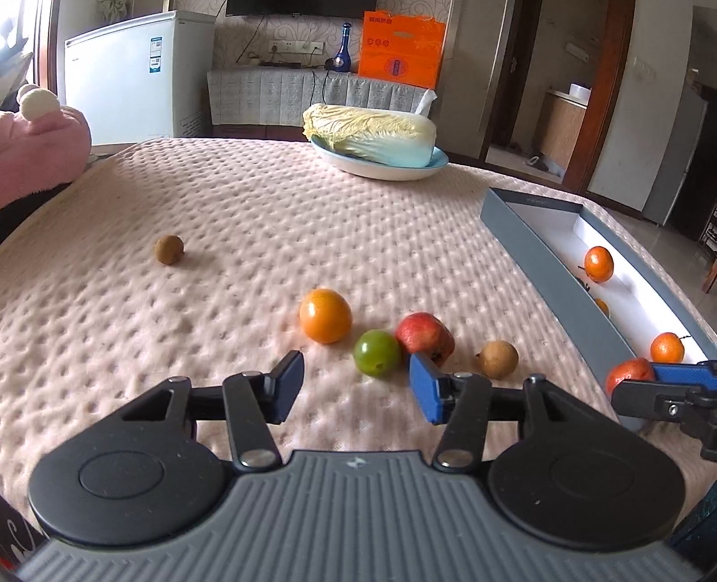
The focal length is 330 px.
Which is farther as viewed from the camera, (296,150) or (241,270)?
(296,150)

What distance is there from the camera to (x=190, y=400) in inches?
3.45

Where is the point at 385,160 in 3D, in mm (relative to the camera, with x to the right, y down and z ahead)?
(40, -168, 448)

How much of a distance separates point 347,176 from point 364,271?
0.676ft

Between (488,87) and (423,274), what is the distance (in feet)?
7.005

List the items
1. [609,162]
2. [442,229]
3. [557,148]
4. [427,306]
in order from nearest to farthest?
[427,306] < [442,229] < [609,162] < [557,148]

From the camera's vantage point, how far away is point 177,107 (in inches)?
55.48

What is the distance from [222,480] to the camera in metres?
0.050

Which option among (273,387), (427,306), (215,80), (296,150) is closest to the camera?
(273,387)

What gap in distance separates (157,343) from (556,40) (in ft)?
13.201

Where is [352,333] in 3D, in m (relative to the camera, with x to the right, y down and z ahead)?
(-0.003, 0.034, 0.216)

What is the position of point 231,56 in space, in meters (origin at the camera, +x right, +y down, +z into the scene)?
(-0.826, -1.480, 1.723)

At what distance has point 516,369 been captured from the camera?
20.5cm

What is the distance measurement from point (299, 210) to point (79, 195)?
1.006ft

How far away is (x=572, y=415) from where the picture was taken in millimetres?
71

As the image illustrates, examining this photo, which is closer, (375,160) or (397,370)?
(397,370)

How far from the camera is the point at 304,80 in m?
1.503

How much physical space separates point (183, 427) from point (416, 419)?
134 mm

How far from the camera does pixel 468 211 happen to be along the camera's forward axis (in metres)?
0.398

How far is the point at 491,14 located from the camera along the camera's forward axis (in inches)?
58.37

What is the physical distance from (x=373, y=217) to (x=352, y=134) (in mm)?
167

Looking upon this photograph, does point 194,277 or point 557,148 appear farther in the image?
point 557,148

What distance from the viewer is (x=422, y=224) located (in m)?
0.350
